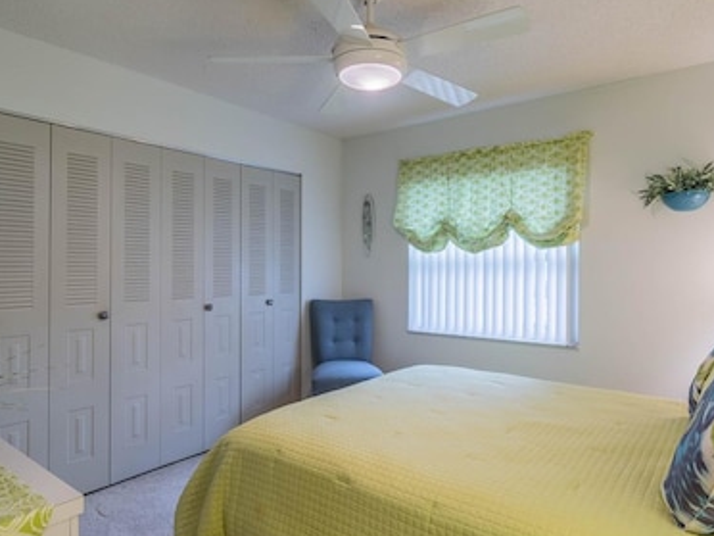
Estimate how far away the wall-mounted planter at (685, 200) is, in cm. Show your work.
Opposite edges: (659, 199), (711, 194)
Real size ≈ 30.6 cm
Size in the image = √((711 − 659)² + (199 − 194)²) = 52 px
Focal length ≈ 460 px
Depth = focal length × real size ÷ size in the image = 460 × 30.6 ÷ 52 = 270.7 cm
